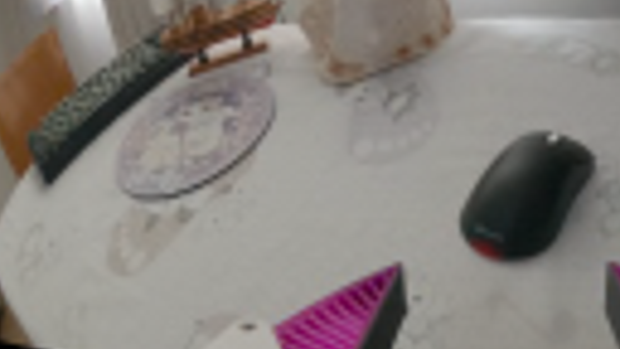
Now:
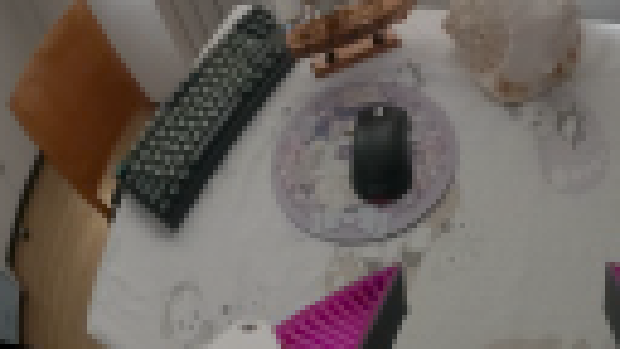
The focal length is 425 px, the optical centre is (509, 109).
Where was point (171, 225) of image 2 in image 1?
[47, 180]
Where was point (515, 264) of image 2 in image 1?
[274, 232]
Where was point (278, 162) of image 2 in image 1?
[129, 136]
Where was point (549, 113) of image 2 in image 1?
[379, 91]
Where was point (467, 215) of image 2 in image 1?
[249, 181]
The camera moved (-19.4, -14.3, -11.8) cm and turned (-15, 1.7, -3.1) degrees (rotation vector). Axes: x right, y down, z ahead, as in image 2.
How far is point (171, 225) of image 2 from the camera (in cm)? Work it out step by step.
In image 1: (47, 180)
Lens distortion: too large to triangulate
Depth ≈ 35.5 cm
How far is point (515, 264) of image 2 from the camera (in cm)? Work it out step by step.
In image 1: (274, 232)
Lens distortion: too large to triangulate
Depth ≈ 40.1 cm
